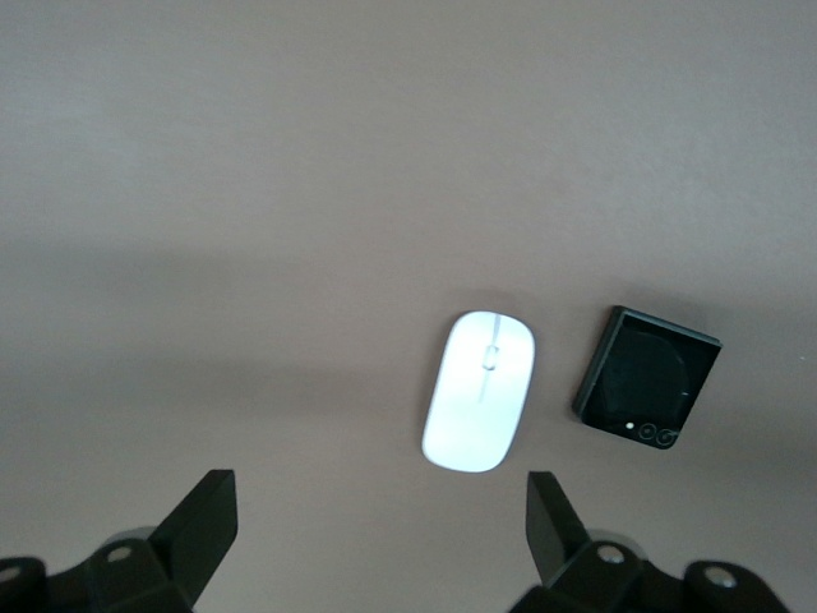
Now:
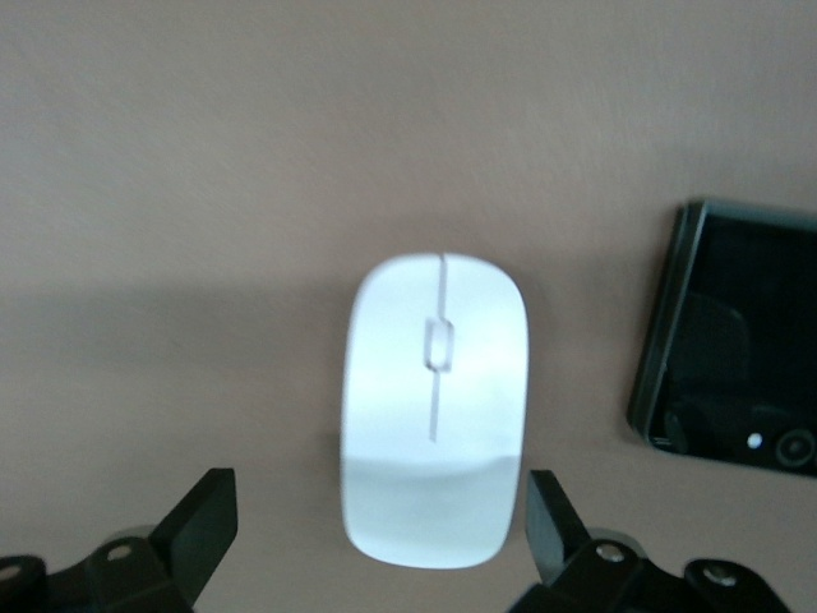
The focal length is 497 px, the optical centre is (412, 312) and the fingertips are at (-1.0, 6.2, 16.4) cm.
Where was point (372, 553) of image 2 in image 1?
[432, 458]
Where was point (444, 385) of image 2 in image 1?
[490, 377]
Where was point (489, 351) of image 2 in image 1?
[513, 363]
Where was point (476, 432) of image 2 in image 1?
[501, 401]
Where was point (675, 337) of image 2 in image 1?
[601, 371]
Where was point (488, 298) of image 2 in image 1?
[517, 338]
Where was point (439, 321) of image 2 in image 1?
[492, 346]
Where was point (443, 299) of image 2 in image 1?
[495, 336]
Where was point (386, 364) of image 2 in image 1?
[463, 362]
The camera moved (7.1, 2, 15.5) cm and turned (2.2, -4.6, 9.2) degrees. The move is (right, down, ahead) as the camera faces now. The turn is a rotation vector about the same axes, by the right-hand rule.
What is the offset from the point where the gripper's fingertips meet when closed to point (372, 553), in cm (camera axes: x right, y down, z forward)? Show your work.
In image 1: (432, 458)
Lens distortion: small
Corrected for the turn = (432, 458) rotated by (-2.2, 4.6, -9.2) degrees = (498, 472)
Disparity in x = 498 - 372 = 126 px
Pixels from centre = 498 - 412 = 86 px
Depth = (focal length * move right - pixels from centre * move ahead) / disparity = (497 * 7.1 - 86 * 15.5) / 126 = (3528.7 - 1333) / 126 = 2195.7 / 126 = 17.4 cm
Right of the camera = (x - centre x) * depth / focal length = (372 - 412) * 17.4 / 497 = -1.4 cm
Down from the camera = (y - centre y) * depth / focal length = (553 - 312) * 17.4 / 497 = 8.4 cm
From the fingertips = (right, down, depth) - fingertips = (-1.4, 8.4, 17.4) - (-1.0, 6.2, 16.4) = (-0.4, 2.2, 1.0) cm
Would the fingertips close on that exact spot? no
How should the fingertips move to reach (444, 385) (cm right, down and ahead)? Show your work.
In image 1: (490, 377)
Lens distortion: small
Corrected for the turn = (490, 377) rotated by (-2.2, 4.6, -9.2) degrees = (543, 381)
Disparity in x = 543 - 444 = 99 px
Pixels from centre = 543 - 412 = 131 px
Depth = (focal length * move right - pixels from centre * move ahead) / disparity = (497 * 7.1 - 131 * 15.5) / 99 = (3528.7 - 2030.5) / 99 = 1498.2 / 99 = 15.1 cm
Right of the camera = (x - centre x) * depth / focal length = (444 - 412) * 15.1 / 497 = 1.0 cm
Down from the camera = (y - centre y) * depth / focal length = (385 - 312) * 15.1 / 497 = 2.2 cm
From the fingertips = (right, down, depth) - fingertips = (1.0, 2.2, 15.1) - (-1.0, 6.2, 16.4) = (2.0, -4.0, -1.3) cm
Would the fingertips close on that exact spot? no
